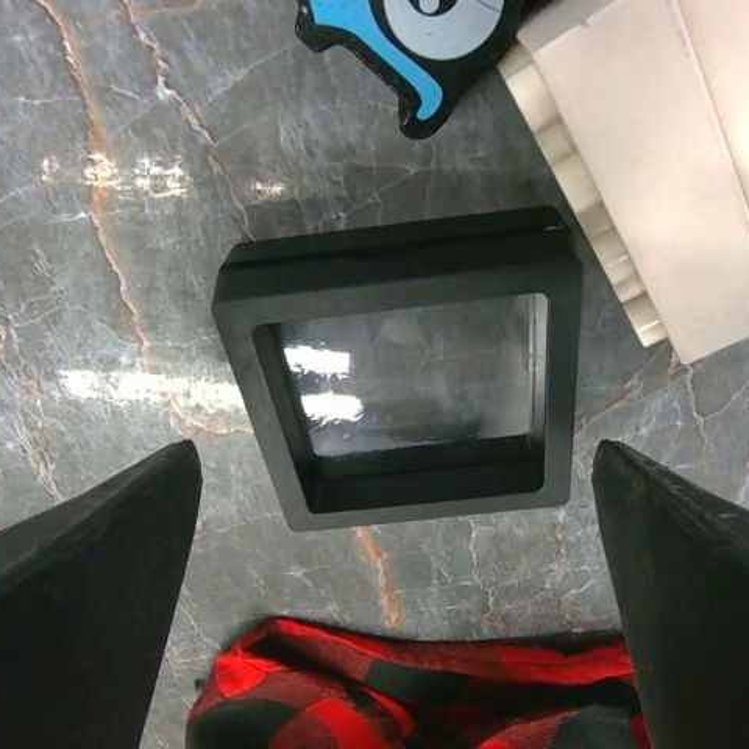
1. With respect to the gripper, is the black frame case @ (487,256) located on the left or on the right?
Right, I think.
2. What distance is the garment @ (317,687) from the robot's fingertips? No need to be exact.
That's about 13 cm.
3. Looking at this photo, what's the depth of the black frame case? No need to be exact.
Depth: 13 cm.
